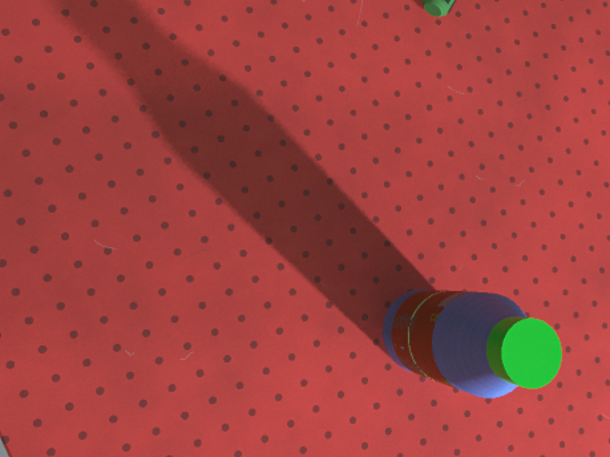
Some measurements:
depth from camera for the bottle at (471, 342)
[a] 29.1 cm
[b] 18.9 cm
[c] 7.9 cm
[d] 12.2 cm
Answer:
[a]
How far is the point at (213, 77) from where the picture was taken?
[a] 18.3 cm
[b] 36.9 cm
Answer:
[b]
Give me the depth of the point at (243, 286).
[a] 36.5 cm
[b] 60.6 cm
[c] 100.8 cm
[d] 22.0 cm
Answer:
[a]
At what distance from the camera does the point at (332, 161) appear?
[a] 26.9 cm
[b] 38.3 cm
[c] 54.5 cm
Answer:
[b]
